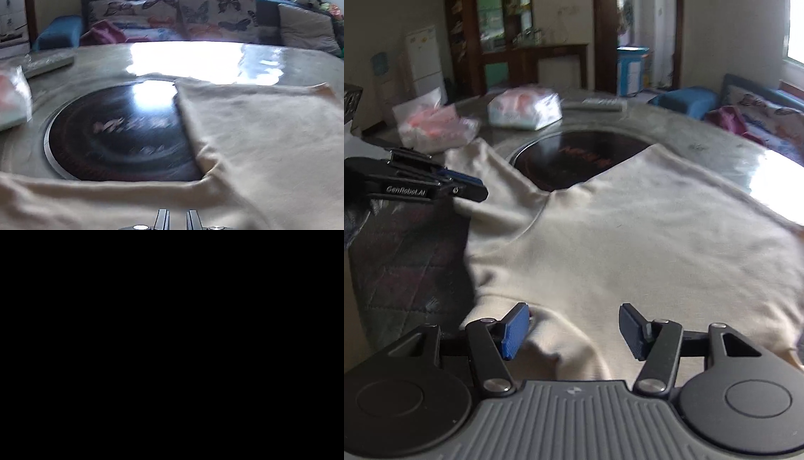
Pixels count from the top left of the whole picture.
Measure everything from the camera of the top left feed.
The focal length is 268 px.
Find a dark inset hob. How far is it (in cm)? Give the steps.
Position in the image: (118, 139)
Endpoints: (49, 151), (184, 128)
Size in pixels = √((184 - 49)² + (151 - 128)²) = 137 px
Actual size ≈ 15.4 cm
Depth = focal length × actual size / size in pixels = 268 × 15.4 / 137 = 30.1 cm
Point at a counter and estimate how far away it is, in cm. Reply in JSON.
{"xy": [319, 60], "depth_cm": 60.1}
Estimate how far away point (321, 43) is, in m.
1.86
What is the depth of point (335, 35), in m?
2.03
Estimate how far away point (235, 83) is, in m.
0.41
